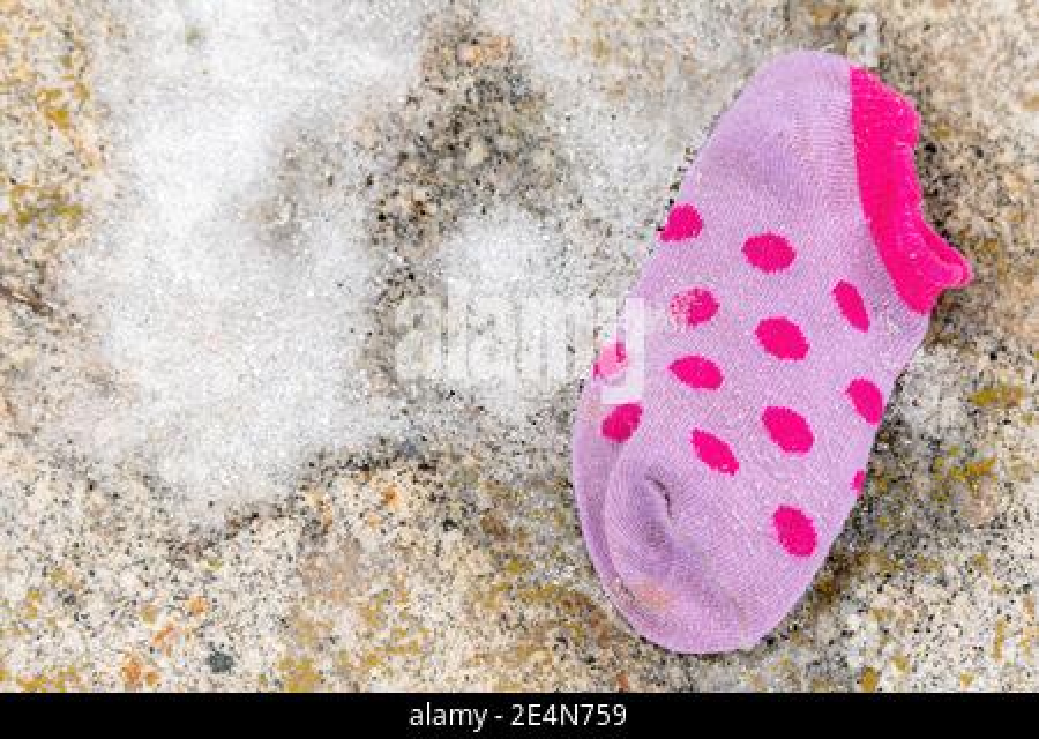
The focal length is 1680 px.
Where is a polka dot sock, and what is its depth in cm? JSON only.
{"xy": [758, 359], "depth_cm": 43.5}
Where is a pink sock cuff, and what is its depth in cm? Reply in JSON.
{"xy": [899, 195], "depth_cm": 43.1}
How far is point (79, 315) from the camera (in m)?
0.43
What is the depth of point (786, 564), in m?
0.43
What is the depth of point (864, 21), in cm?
43.5
